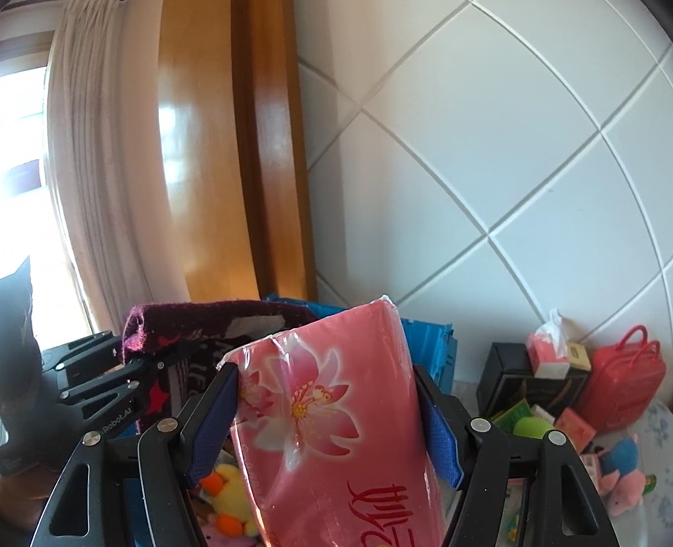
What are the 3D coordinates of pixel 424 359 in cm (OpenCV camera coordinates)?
(18.3, 17.5, 55.0)

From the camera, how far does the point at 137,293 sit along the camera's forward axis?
1.175m

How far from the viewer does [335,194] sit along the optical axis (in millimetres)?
709

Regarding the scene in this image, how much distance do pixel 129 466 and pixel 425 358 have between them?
0.568 metres

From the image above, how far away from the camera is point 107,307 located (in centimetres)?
92.7

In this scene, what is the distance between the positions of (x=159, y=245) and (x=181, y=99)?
72.6 cm

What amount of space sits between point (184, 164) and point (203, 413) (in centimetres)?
77.1

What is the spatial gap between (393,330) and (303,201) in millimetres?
599

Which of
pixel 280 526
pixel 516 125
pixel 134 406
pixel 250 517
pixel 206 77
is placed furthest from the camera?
pixel 206 77

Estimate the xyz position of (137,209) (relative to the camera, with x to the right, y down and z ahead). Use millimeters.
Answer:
(-928, -318, 1073)

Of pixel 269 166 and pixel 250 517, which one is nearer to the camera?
pixel 250 517

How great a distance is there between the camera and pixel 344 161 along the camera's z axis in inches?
26.28

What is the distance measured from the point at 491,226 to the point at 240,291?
66.4 centimetres

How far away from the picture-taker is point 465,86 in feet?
1.604

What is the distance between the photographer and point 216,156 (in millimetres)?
610

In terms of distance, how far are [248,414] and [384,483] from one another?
0.184 feet

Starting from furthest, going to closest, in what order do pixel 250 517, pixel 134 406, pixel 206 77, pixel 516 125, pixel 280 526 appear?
pixel 206 77 → pixel 516 125 → pixel 250 517 → pixel 134 406 → pixel 280 526

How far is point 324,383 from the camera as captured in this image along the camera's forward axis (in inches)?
3.67

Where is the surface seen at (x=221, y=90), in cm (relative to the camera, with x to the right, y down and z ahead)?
(-26.6, -44.4, 53.5)

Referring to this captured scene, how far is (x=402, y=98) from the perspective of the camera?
556 mm

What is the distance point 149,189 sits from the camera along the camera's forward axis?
1000 mm

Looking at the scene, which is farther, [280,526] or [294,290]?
[294,290]

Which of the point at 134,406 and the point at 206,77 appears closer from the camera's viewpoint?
the point at 134,406
